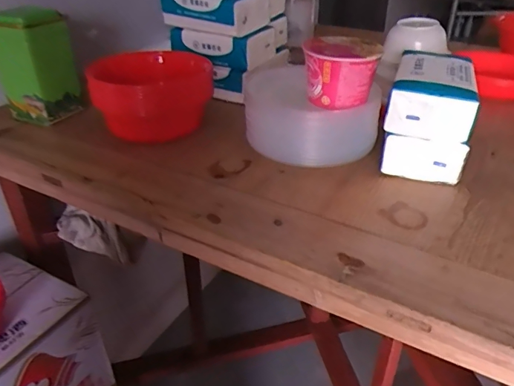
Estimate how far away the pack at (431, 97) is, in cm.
55.0
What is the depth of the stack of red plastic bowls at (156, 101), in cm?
67.1
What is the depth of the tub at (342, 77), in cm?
57.5
